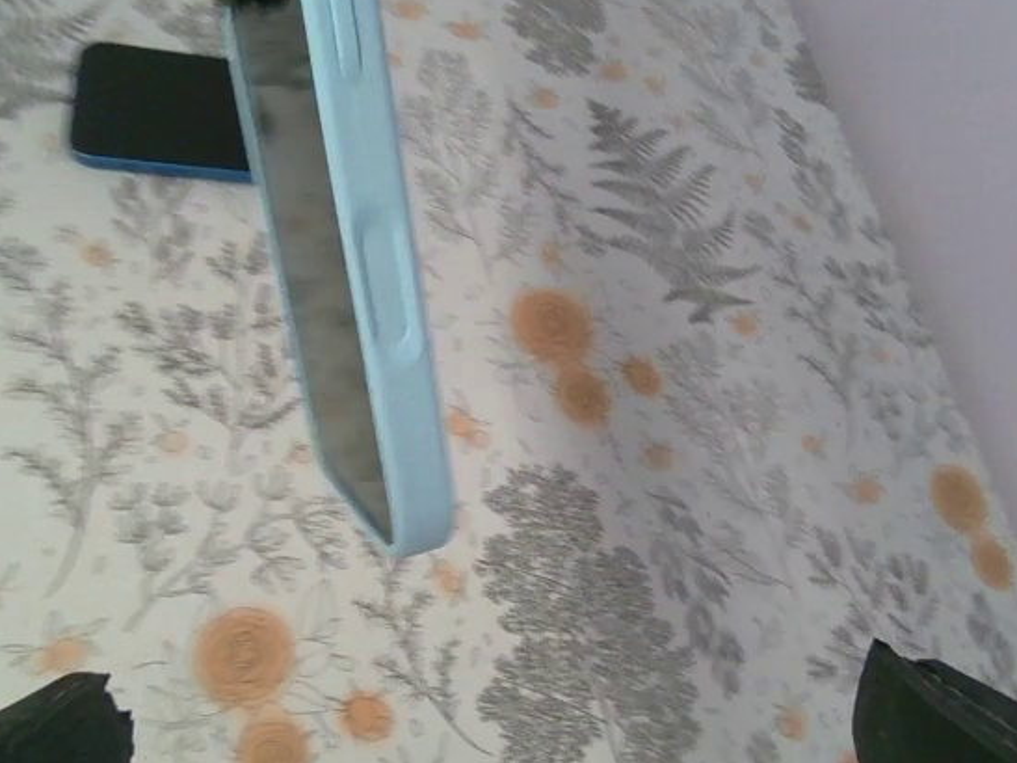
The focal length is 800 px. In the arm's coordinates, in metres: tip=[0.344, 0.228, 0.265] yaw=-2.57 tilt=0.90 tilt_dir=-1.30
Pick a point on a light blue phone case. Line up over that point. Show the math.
Light blue phone case: at (343, 26)
Where the gripper would land: (296, 750)
Offset right in the picture: about -0.029 m (measured in the arm's xy plane; from this camera angle, the point appears right of the landing spot)
Offset up in the picture: about 0.092 m
Picture right, in the arm's axes = (cos(yaw), sin(yaw)) = (cos(-2.57), sin(-2.57)) = (-0.841, -0.541)
Picture up, in the arm's axes = (-sin(yaw), cos(yaw)) = (0.541, -0.841)
Move = offset right * picture right + offset up * picture up = -0.029 * (-0.841, -0.541) + 0.092 * (0.541, -0.841) = (0.074, -0.062) m
Goal = tip + move = (0.344, 0.228) + (0.074, -0.062) = (0.418, 0.166) m
Length of the move = sqrt(0.074^2 + (-0.062)^2) = 0.097 m
Lined up to begin with (within 0.02 m)? 0.097 >= 0.02, so no
